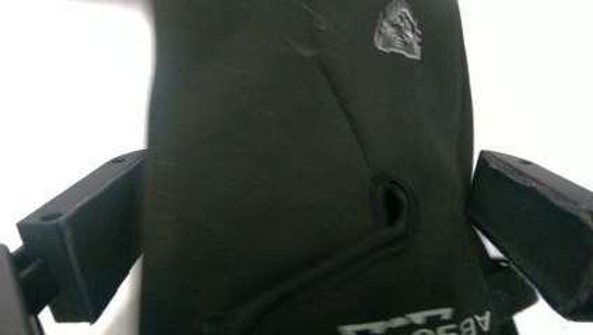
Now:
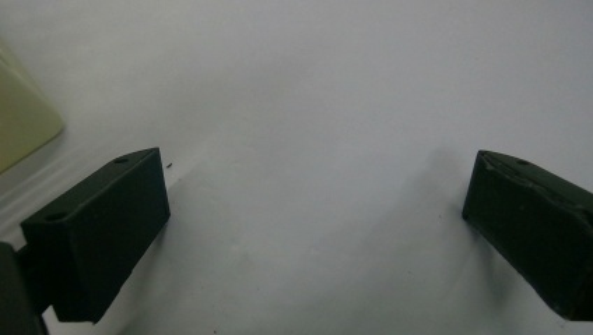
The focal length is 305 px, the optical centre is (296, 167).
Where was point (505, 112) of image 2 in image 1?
out of view
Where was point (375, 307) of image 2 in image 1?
out of view
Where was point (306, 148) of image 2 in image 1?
out of view
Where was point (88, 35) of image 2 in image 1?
out of view
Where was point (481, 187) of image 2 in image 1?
on the gripper
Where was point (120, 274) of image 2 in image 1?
on the gripper
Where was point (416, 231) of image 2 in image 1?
out of view
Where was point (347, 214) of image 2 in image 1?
out of view
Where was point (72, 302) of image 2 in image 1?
on the gripper
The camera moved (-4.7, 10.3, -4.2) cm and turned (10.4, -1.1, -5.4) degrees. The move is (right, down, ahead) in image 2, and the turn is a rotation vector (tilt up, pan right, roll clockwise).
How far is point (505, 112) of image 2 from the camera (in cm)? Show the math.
Match in image 1: out of view, so can't triangulate
Estimated depth ≈ 11.5 cm
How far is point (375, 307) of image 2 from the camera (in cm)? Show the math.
Match in image 1: out of view, so can't triangulate
Estimated depth ≈ 8.6 cm
